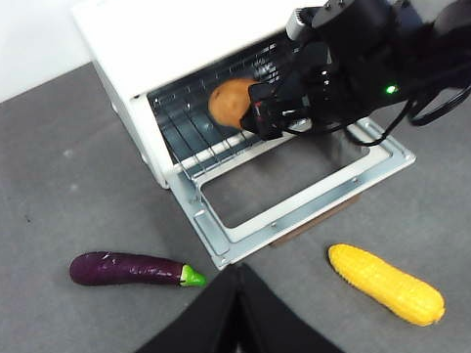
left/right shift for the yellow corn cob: right 16 cm
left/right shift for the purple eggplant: left 13 cm
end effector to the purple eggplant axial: 37 cm
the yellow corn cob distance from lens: 49 cm
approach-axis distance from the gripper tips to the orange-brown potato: 43 cm
